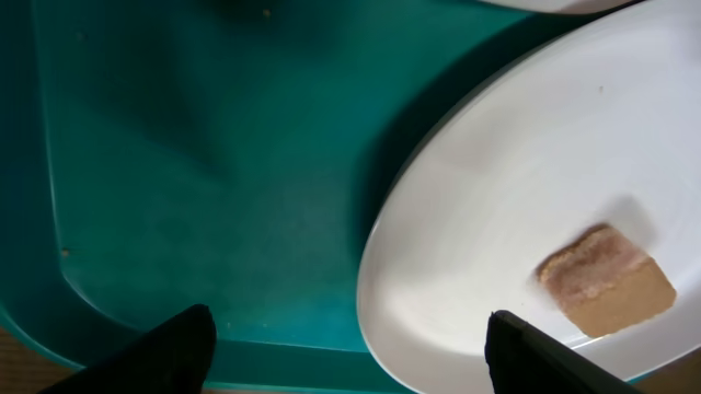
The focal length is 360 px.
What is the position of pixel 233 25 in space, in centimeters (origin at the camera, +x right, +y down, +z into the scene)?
(-3.2, -4.6, 9.5)

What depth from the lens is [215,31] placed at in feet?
0.312

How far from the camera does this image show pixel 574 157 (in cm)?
12.5

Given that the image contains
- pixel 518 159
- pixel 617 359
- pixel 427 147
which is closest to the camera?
pixel 427 147

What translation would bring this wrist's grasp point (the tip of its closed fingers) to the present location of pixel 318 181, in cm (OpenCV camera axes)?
(-1.0, -4.0, 2.7)

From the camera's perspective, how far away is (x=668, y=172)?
0.133 m

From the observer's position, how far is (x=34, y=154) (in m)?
0.105

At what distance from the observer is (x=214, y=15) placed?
0.305 feet

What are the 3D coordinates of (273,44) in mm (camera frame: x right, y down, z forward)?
(-22, -43, 98)

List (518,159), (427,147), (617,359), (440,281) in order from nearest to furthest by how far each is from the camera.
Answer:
(427,147)
(518,159)
(440,281)
(617,359)

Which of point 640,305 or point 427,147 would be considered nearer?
point 427,147

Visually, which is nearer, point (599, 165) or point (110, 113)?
point (110, 113)

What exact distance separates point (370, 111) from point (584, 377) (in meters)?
0.084

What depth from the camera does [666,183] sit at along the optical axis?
13.6 centimetres

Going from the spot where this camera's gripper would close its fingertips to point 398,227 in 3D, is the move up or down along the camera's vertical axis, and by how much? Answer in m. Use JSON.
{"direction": "up", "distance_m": 0.024}

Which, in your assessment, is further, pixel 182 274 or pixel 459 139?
pixel 182 274

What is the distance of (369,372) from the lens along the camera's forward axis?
0.573 ft

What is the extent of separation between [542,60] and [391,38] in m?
0.041

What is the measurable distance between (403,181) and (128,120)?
0.083 meters

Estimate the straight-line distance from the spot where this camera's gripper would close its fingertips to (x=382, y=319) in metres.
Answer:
0.057

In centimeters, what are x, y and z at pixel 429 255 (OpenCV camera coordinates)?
(3.1, 2.3, 14.2)

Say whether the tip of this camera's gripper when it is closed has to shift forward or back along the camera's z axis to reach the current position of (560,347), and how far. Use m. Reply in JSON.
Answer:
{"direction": "back", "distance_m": 0.024}

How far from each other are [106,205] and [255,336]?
0.084 metres

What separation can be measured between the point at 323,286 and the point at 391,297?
29 mm

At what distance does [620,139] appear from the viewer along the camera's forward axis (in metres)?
0.123

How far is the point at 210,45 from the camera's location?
97 millimetres
